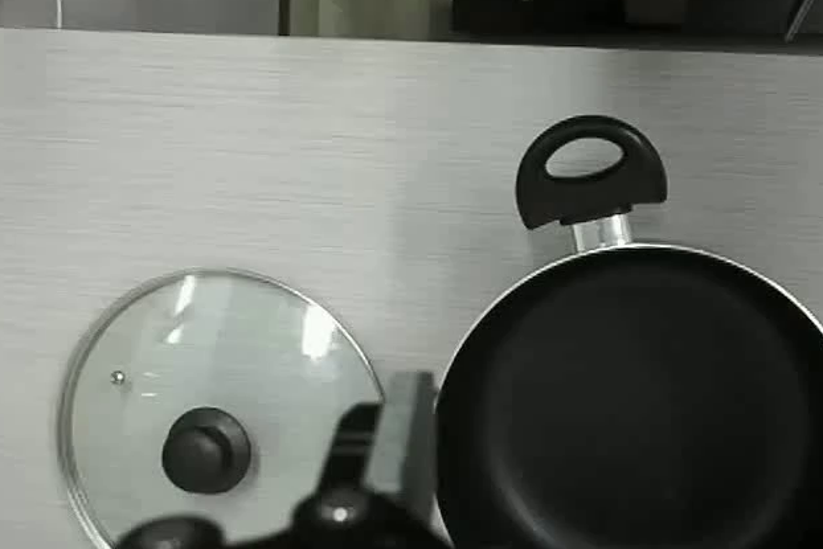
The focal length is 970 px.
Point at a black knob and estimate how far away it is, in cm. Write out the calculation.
Location: (209, 447)
Endpoints: (167, 436), (248, 468)
Span in the image = sqrt((248 - 167)**2 + (468 - 436)**2) = 87 px
Physical span ~ 5.8 cm
Distance from the camera = focal length * physical span / span in the image = 970 * 5.8 / 87 = 64.7 cm
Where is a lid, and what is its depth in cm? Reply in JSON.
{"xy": [221, 375], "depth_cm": 69.4}
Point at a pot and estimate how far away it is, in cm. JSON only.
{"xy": [650, 421], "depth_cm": 63.3}
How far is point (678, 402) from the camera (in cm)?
62.9
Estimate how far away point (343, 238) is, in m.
0.67
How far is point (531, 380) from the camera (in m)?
0.64
